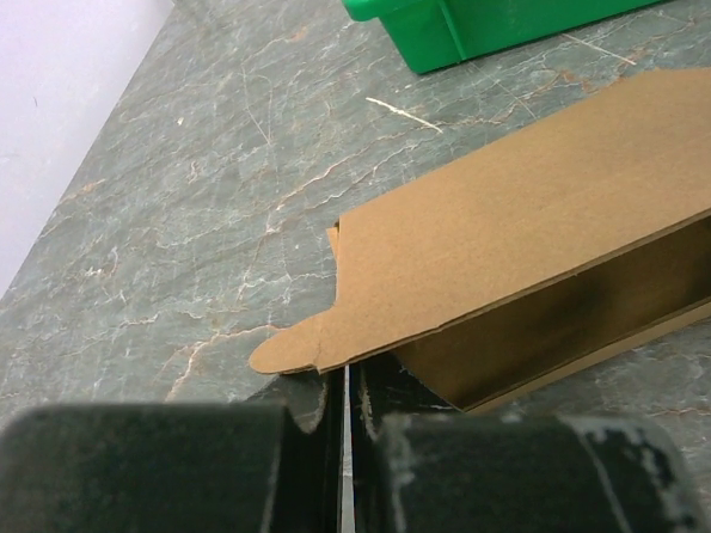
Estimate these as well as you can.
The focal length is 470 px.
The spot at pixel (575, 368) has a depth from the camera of 15.1 centimeters.
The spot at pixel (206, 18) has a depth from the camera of 51.2 centimeters.
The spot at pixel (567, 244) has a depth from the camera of 9.5 centimeters.
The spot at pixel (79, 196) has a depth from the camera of 43.9 centimeters.
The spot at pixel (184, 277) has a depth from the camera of 29.0 centimeters.
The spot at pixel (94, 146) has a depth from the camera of 48.6 centimeters.
